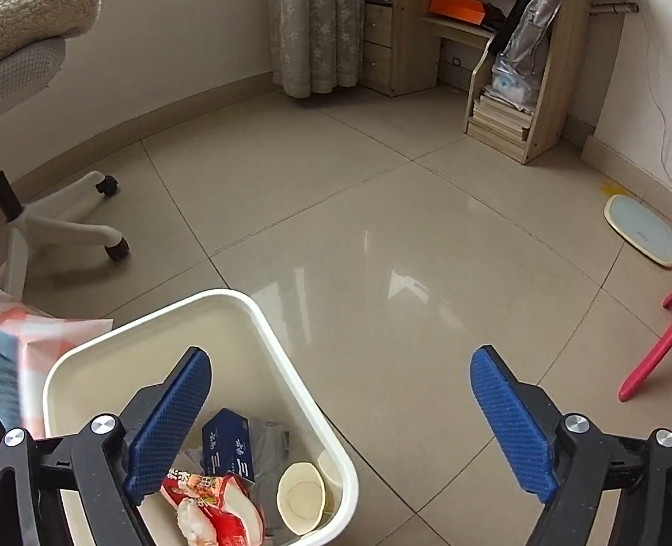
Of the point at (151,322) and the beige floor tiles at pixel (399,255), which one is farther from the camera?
the beige floor tiles at pixel (399,255)
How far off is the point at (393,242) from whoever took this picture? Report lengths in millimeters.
725mm
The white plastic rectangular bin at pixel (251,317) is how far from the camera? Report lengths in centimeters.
28.8cm
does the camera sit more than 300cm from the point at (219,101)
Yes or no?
no
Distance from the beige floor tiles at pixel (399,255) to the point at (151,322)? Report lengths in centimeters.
51.7cm
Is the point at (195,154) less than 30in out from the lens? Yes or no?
no
